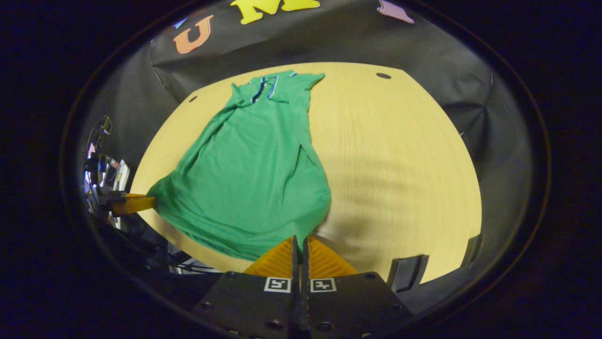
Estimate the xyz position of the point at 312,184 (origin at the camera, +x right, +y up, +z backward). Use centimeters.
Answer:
(1.4, -1.7, -21.3)

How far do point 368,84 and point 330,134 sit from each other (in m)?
0.26

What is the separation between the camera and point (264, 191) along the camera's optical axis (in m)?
0.22

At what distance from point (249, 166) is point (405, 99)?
1.382ft

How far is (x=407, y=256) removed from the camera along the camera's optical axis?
0.14 metres

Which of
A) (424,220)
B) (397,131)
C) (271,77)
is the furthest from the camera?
(271,77)

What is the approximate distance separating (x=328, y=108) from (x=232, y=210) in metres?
0.29

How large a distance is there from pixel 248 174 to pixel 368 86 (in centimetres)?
39.3

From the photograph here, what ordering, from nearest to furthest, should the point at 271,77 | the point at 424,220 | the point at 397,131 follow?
the point at 424,220
the point at 397,131
the point at 271,77

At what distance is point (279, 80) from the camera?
1.245 ft

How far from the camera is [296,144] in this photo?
0.25 metres

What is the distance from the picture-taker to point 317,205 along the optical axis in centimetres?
19.4

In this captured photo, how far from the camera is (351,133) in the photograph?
0.25 meters

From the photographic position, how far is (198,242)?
177 millimetres

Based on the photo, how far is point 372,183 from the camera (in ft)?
0.66

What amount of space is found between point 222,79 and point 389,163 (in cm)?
93.2

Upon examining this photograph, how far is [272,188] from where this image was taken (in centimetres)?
21.8

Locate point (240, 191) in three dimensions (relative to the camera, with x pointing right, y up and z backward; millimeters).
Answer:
(-99, -32, -223)

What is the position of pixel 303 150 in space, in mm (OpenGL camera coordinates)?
(2, 43, -244)

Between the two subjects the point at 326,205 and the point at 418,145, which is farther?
the point at 418,145

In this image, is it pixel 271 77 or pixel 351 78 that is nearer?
pixel 351 78

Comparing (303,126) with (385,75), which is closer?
(303,126)

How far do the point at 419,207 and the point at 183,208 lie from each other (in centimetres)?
40.1
